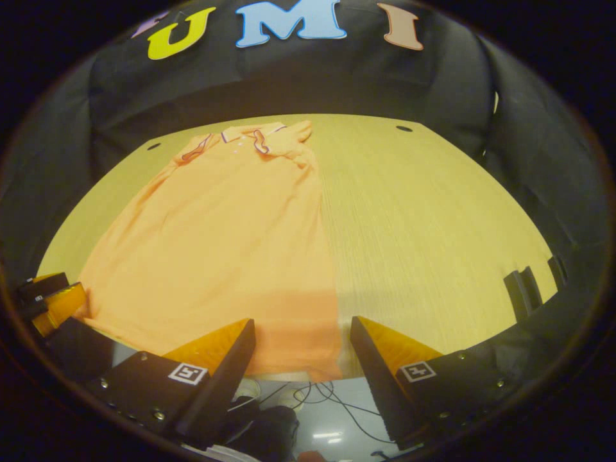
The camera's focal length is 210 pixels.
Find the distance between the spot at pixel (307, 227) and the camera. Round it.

Approx. 24 cm.

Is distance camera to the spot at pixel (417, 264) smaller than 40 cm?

Yes.

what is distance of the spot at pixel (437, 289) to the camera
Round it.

Approx. 18 cm.

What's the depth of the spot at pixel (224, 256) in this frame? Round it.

Approx. 21 cm.

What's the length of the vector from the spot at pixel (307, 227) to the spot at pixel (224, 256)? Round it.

Approx. 10 cm.

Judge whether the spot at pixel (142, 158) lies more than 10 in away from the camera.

Yes.

